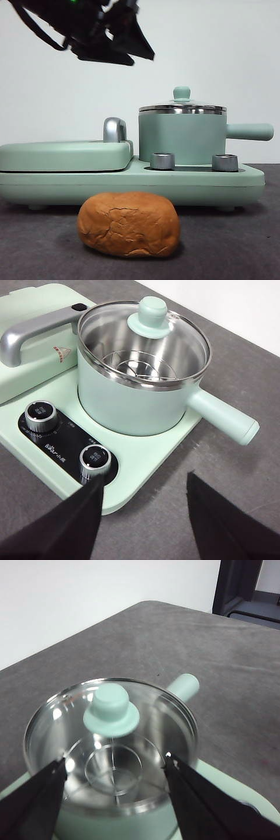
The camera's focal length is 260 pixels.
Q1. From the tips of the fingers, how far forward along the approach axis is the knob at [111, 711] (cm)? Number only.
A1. 9.4

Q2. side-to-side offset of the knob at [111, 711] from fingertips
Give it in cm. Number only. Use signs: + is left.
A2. +0.4

